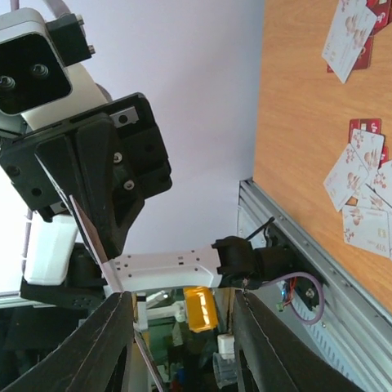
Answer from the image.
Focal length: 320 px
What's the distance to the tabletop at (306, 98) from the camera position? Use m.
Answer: I'd estimate 0.519 m.
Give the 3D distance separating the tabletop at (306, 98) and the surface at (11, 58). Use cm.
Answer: 46.3 cm
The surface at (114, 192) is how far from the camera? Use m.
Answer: It's 0.205 m away.
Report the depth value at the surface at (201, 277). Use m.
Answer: It's about 0.540 m away.
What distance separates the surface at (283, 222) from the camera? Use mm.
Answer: Roughly 628 mm from the viewpoint.
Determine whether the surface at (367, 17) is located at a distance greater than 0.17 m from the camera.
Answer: yes
